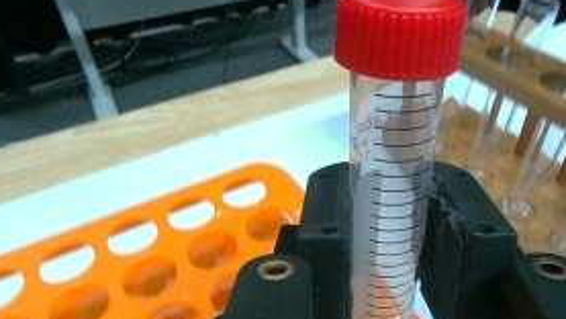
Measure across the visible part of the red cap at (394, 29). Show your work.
Physical size: about 1.7 cm
Edges: (338, 24), (462, 37)
Size in pixels = sqrt((462 - 338)^2 + (37 - 24)^2) = 125 px
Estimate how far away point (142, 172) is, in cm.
26.7
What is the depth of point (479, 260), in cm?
7.4
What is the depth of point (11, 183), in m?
0.289
